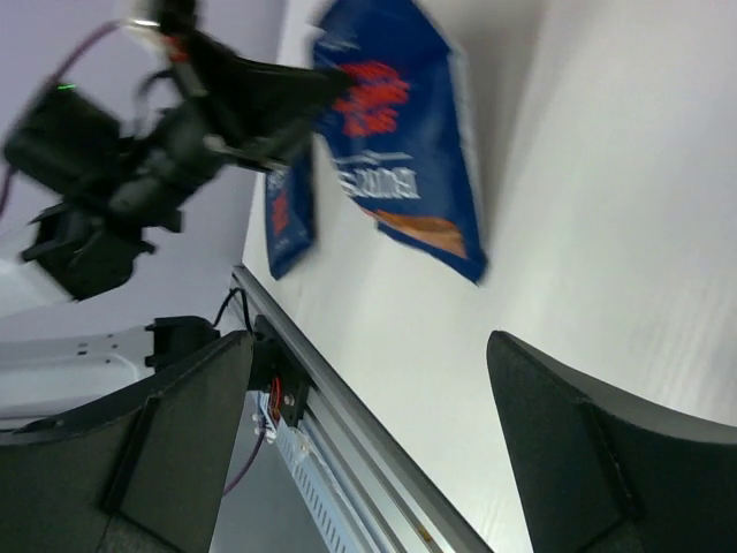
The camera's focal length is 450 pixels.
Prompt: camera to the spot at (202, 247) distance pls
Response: 79.0 centimetres or so.

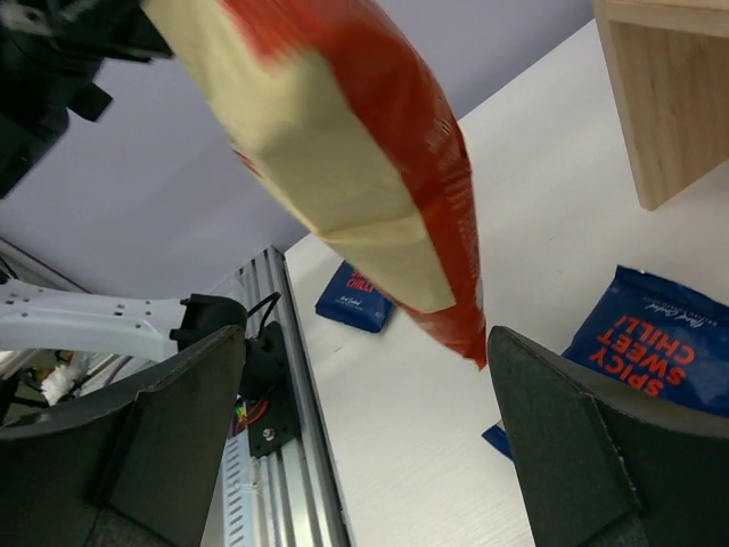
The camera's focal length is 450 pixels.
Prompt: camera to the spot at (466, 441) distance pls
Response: 39.5 centimetres or so.

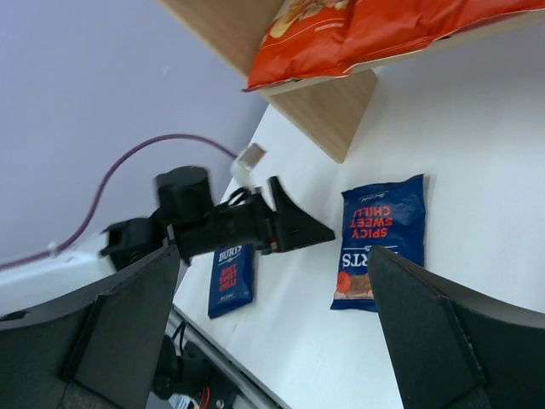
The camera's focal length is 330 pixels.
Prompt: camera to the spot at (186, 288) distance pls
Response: 82.4 centimetres or so.

